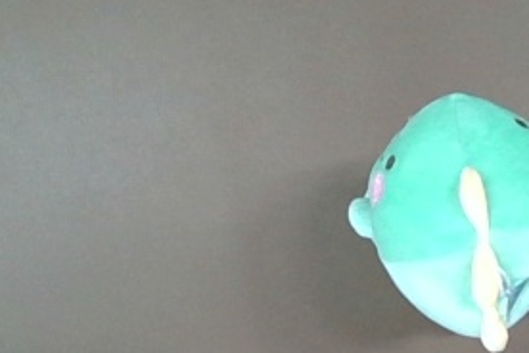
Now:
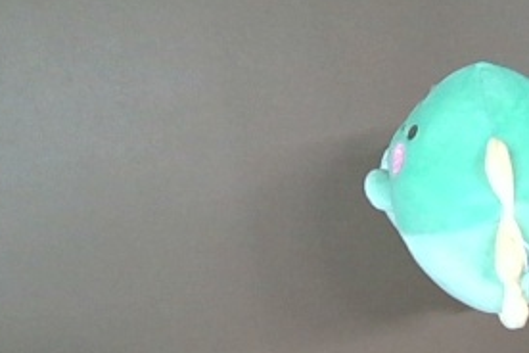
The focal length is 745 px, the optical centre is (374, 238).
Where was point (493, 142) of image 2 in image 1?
[467, 172]
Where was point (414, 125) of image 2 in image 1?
[392, 156]
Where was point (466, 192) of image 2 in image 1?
[442, 221]
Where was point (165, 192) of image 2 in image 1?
[157, 223]
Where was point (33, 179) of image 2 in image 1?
[28, 212]
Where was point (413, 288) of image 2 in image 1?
[401, 312]
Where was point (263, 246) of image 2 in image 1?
[254, 273]
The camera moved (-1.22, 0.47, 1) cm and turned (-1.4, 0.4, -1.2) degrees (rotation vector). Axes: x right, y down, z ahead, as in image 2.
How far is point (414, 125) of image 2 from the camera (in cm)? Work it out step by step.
In image 1: (392, 156)
Lens distortion: small
Corrected for the turn = (392, 156) rotated by (1.4, -0.4, 1.2) degrees = (389, 138)
Parallax in x = 389 − 414 = -25 px
Pixels from centre = 389 − 374 = 15 px
Depth = (focal length × move right − pixels from centre × move ahead) / parallax = (745 × (-1.22) − 15 × 1) / (-25) = (-908.9 − 15) / (-25) = -923.9 / (-25) = 37.0 cm
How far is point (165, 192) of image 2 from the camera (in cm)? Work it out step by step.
In image 1: (157, 223)
Lens distortion: small
Corrected for the turn = (157, 223) rotated by (1.4, -0.4, 1.2) degrees = (152, 200)
Parallax in x = 152 − 165 = -13 px
Pixels from centre = 152 − 374 = -222 px
Depth = (focal length × move right − pixels from centre × move ahead) / parallax = (745 × (-1.22) − (-222) × 1) / (-13) = (-908.9 − (-222)) / (-13) = -686.9 / (-13) = 52.8 cm
